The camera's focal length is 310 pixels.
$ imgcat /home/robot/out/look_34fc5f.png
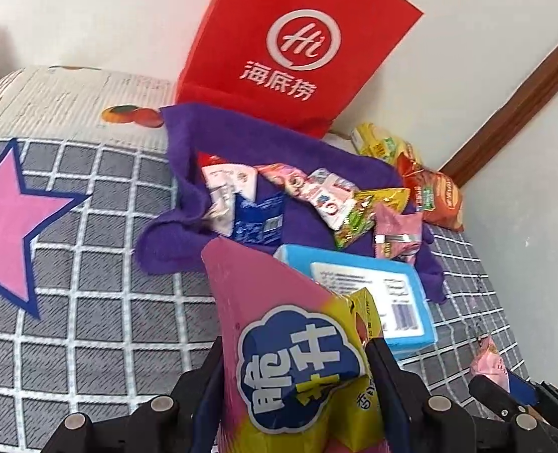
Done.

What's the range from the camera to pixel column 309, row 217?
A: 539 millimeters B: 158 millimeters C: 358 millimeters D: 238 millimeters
C
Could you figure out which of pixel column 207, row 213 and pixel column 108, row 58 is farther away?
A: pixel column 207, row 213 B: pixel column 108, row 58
B
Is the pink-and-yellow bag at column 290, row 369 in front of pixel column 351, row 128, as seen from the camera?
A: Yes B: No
A
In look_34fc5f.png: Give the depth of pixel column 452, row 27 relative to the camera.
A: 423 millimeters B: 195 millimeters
A
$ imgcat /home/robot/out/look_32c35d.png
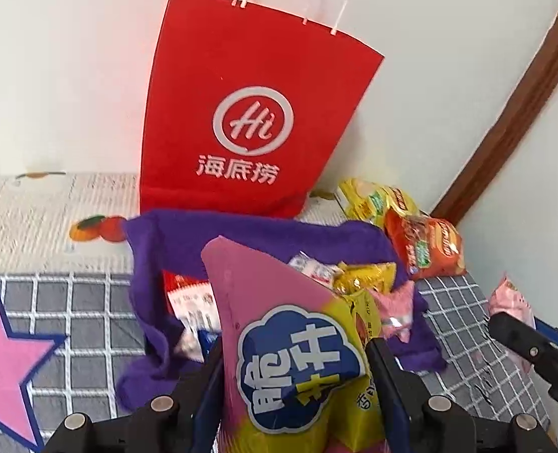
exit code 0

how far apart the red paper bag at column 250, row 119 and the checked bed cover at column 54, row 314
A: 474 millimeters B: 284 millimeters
B
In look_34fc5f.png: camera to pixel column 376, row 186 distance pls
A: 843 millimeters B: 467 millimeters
B
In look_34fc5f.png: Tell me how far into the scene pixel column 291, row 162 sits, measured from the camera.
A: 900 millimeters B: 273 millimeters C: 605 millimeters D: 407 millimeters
D
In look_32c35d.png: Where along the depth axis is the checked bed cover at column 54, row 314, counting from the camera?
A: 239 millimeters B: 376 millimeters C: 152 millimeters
A
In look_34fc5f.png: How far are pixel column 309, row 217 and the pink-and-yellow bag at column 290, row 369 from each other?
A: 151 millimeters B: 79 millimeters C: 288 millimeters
C
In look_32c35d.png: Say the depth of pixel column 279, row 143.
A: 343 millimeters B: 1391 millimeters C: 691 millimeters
A
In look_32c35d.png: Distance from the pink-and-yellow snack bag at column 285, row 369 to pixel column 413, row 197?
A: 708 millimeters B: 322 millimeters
A
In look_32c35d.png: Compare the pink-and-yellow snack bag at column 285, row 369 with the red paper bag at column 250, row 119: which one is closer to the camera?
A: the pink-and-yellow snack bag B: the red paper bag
A
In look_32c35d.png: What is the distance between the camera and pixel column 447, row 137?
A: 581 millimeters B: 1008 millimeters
A
